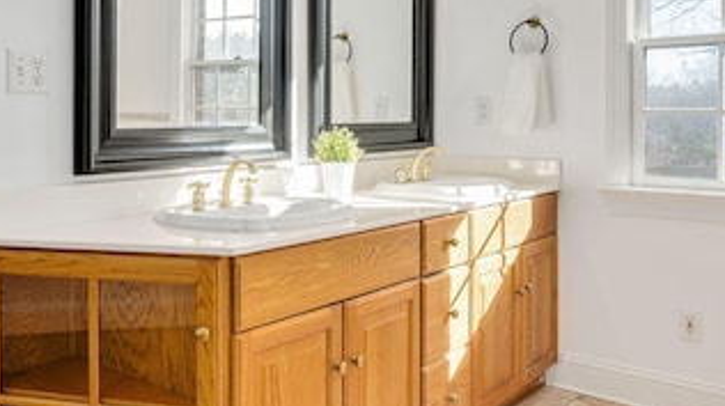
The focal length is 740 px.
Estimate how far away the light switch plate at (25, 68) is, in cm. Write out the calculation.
Edges: (27, 51), (27, 94)
Real size ≈ 11.2 cm
Apparent size = 94 - 51 = 43 px
Distance = focal length * real size / apparent size = 740 * 11.2 / 43 = 192.7 cm
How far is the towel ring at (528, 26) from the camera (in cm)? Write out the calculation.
Edges: (507, 35), (550, 35)
Real size ≈ 18.0 cm
Apparent size = 550 - 507 = 43 px
Distance = focal length * real size / apparent size = 740 * 18.0 / 43 = 309.8 cm
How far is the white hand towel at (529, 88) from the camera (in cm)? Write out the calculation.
Edges: (526, 52), (526, 135)
Real size ≈ 34.1 cm
Apparent size = 135 - 52 = 83 px
Distance = focal length * real size / apparent size = 740 * 34.1 / 83 = 304.0 cm
